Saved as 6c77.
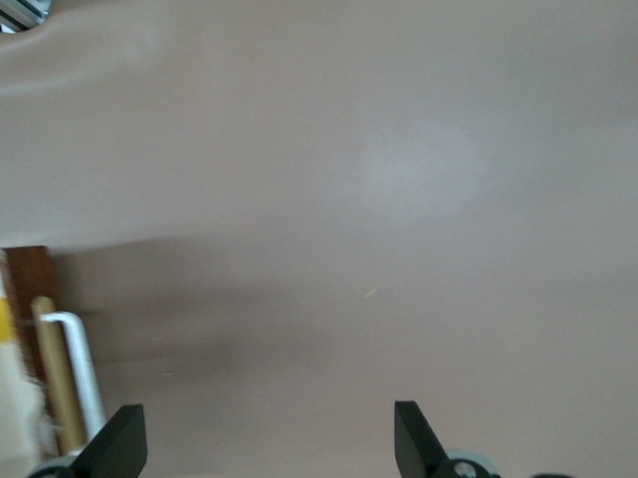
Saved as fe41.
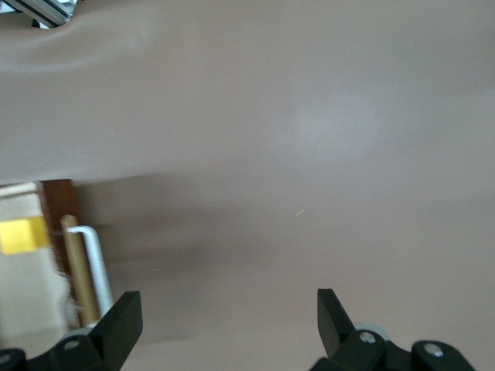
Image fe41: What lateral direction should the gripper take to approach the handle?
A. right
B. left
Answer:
B
